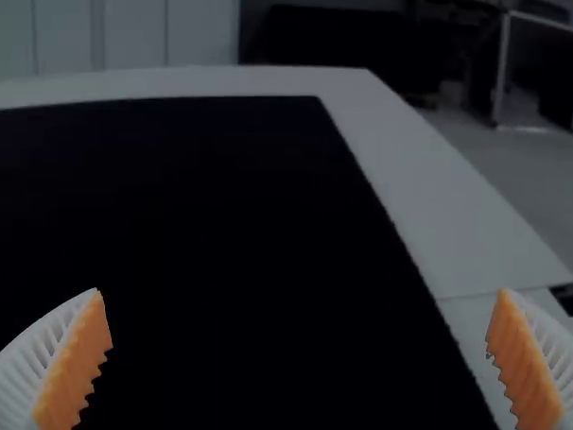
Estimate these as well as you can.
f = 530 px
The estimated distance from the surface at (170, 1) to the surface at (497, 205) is 10 feet.
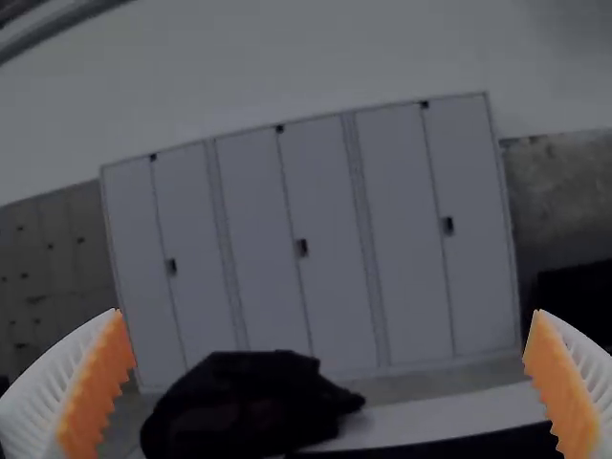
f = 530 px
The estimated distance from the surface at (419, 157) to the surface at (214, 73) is 6 feet.
